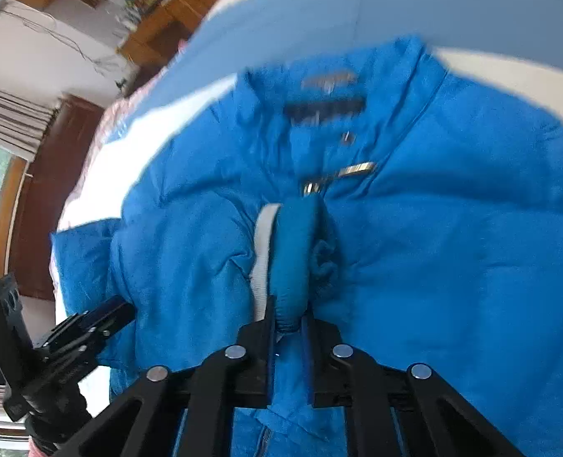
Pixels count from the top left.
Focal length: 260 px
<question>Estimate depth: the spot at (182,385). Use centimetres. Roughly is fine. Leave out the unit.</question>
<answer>6</answer>
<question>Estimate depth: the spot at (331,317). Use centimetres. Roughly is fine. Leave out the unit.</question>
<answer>14</answer>
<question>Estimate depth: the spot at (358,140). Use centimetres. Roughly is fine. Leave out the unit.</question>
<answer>16</answer>
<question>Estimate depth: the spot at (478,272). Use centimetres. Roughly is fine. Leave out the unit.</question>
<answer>10</answer>
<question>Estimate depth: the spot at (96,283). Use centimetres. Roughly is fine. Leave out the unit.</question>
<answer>22</answer>
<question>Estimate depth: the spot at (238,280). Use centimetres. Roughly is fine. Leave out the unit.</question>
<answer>14</answer>
